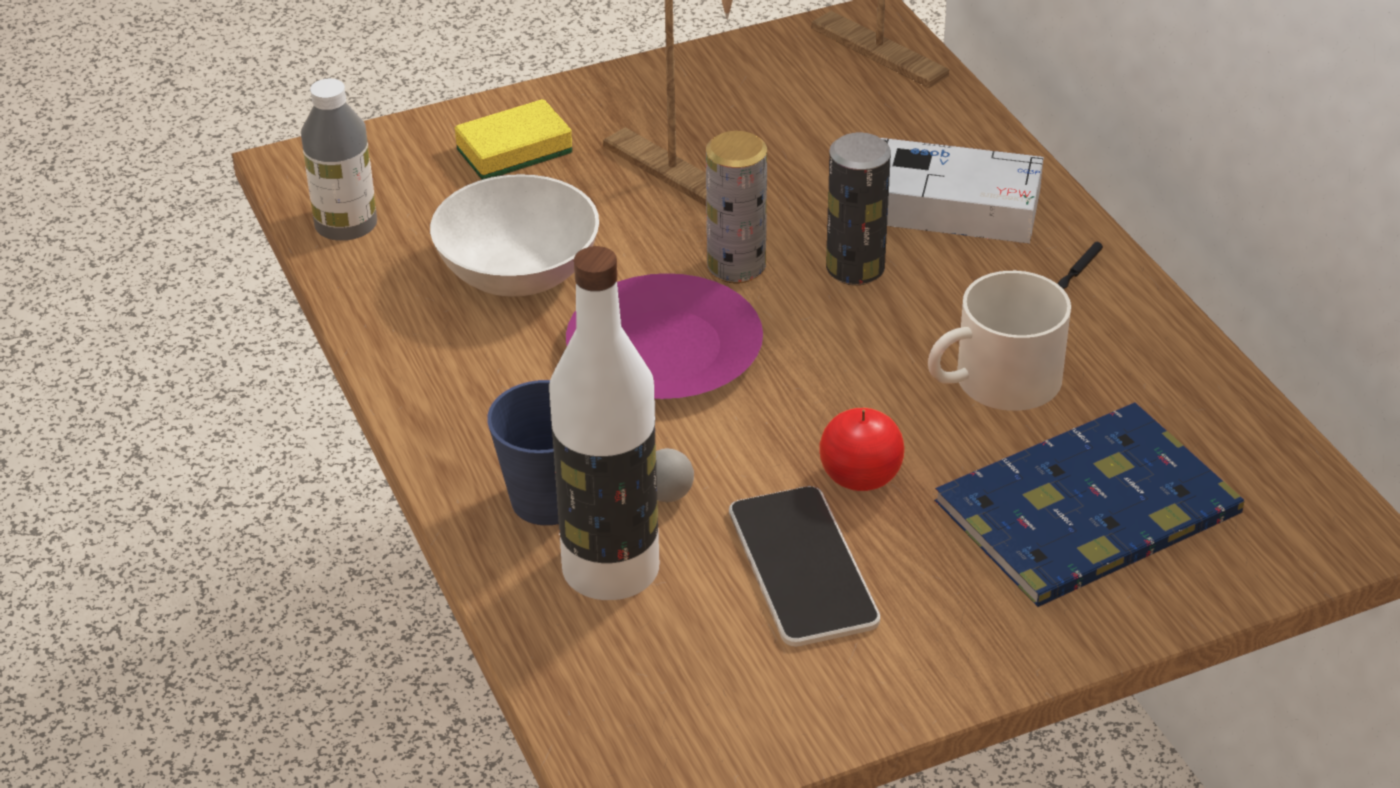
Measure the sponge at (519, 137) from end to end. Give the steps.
Real size: about 10.4 cm
Edge pixels: (462, 155), (565, 123)
Size in pixels = sqrt((565 - 462)^2 + (155 - 123)^2) = 108 px
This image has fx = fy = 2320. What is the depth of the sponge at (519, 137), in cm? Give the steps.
Depth = focal length * real size / size in pixels = 2320 * 10.4 / 108 = 223.4 cm
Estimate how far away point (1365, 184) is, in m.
1.895
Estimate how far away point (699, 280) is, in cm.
206.0
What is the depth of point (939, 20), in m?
3.609
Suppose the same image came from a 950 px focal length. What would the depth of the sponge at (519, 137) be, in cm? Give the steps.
Depth = focal length * real size / size in pixels = 950 * 10.4 / 108 = 91.5 cm
